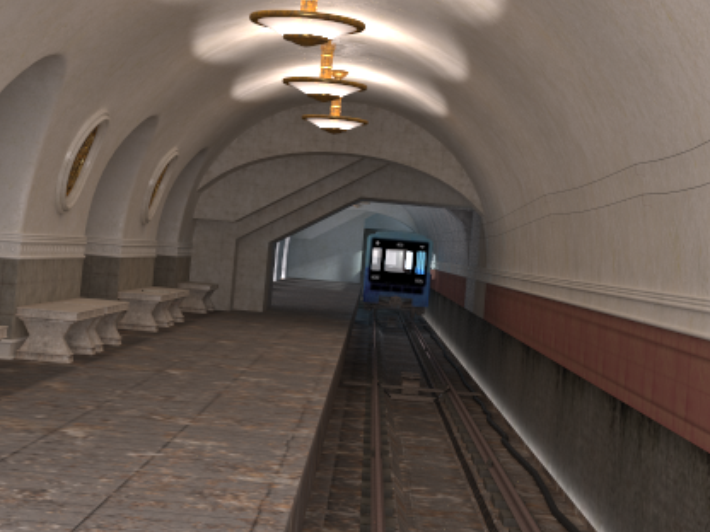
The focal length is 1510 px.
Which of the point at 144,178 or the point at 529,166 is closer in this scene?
the point at 529,166

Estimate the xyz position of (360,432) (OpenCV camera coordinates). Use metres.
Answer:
(0.08, 2.17, 20.18)

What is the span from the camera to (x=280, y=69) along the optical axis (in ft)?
71.3

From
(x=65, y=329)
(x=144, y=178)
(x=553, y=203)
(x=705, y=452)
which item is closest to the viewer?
(x=705, y=452)

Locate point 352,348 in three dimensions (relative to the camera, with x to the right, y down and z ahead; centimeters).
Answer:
(-7, 199, 3713)

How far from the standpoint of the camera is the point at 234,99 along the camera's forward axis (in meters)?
23.0

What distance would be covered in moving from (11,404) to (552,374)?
8.54 meters

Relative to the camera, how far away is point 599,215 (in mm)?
13976

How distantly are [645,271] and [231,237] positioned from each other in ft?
58.4

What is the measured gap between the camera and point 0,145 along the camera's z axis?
1469cm

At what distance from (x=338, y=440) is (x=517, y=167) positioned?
414cm

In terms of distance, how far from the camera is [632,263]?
1243 centimetres

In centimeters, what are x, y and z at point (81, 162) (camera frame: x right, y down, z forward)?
(-304, -115, 1672)

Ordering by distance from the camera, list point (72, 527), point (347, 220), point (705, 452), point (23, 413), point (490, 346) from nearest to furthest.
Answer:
point (72, 527)
point (705, 452)
point (23, 413)
point (490, 346)
point (347, 220)

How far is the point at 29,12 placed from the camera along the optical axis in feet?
38.3

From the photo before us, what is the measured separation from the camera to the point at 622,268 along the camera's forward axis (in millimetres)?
12944

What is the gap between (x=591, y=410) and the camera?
14925 millimetres

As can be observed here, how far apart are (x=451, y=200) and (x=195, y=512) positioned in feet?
74.0

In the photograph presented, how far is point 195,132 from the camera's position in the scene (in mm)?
23046

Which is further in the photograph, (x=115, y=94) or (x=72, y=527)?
(x=115, y=94)

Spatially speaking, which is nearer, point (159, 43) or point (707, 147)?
point (707, 147)

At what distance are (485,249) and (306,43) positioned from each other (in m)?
16.4

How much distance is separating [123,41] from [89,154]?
2.42 meters
